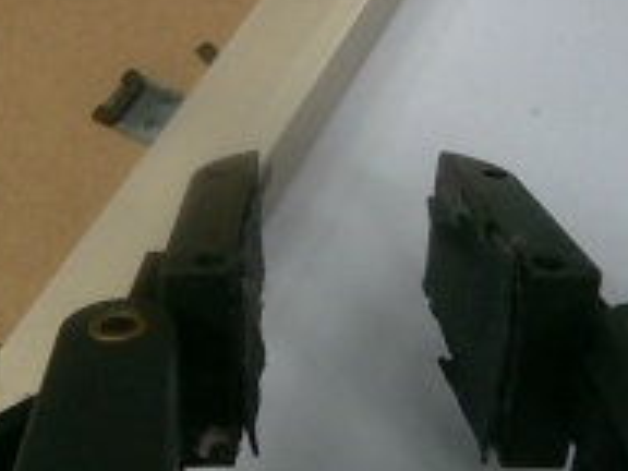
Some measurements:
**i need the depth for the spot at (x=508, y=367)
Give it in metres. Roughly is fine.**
0.08 meters

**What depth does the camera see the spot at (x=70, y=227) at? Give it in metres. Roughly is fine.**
0.12 meters

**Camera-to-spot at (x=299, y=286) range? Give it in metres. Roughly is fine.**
0.15 meters

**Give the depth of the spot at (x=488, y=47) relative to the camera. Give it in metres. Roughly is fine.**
0.17 meters

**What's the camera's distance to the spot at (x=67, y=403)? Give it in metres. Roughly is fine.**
0.06 meters

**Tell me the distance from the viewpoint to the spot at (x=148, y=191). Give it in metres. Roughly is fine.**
0.12 meters

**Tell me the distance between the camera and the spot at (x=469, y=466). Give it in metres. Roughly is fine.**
0.13 meters

